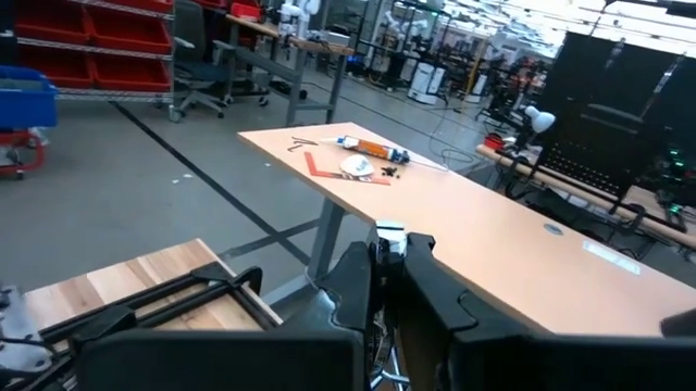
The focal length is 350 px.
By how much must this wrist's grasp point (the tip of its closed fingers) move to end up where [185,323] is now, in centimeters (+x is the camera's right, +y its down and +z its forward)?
(-30.0, 20.5, 50.2)

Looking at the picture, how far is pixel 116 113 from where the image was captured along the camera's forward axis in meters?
3.067

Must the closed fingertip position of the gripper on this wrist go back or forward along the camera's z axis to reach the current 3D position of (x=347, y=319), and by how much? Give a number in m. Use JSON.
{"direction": "back", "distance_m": 0.049}

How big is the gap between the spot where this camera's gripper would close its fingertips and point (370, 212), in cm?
97.0

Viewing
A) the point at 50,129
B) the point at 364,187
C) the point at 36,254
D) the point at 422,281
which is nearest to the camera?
the point at 422,281

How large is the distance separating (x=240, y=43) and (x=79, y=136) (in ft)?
5.820

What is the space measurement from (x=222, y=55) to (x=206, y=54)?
171mm

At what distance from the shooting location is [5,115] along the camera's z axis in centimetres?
180.3

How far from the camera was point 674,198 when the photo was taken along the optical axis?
1.954m

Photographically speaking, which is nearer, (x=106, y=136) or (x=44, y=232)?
(x=44, y=232)

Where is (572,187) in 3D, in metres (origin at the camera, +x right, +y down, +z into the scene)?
(1.198, -0.049, 1.866)

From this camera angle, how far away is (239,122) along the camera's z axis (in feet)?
11.582

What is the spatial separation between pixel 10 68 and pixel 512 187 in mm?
2941

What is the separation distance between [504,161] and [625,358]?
88.45 inches

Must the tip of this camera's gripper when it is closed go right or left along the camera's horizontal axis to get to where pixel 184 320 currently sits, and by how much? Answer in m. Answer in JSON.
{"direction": "left", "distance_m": 0.304}

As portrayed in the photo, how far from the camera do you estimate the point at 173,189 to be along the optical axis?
7.375 ft

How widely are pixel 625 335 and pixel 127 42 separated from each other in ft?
11.234

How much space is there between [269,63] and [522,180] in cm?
245.4

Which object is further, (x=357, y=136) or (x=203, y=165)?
(x=203, y=165)

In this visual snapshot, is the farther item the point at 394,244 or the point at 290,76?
the point at 290,76

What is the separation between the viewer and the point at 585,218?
194.2 cm

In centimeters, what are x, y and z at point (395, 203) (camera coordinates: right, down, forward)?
(15.1, 2.4, 116.6)

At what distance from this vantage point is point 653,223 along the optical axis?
1.721 meters

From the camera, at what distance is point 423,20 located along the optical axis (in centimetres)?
499.4

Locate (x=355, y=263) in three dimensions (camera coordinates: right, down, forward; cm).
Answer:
(0.1, 1.7, 8.8)

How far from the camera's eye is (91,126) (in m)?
2.734

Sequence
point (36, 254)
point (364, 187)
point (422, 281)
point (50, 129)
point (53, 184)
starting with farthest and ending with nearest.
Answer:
point (50, 129) > point (53, 184) > point (36, 254) > point (364, 187) > point (422, 281)
